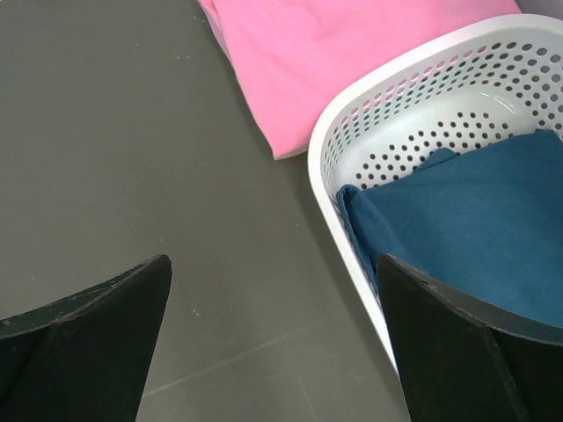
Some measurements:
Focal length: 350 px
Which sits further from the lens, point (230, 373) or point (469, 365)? The farther one is point (230, 373).
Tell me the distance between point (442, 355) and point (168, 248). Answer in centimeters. Roughly 32.7 cm.
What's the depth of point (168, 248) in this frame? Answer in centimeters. The depth is 37.4 cm.
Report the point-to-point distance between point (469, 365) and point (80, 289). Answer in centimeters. Looks like 40.8 cm.
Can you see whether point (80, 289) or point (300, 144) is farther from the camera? That's point (80, 289).
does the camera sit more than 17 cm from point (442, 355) no
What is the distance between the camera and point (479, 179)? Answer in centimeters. Approximately 32.0 cm.
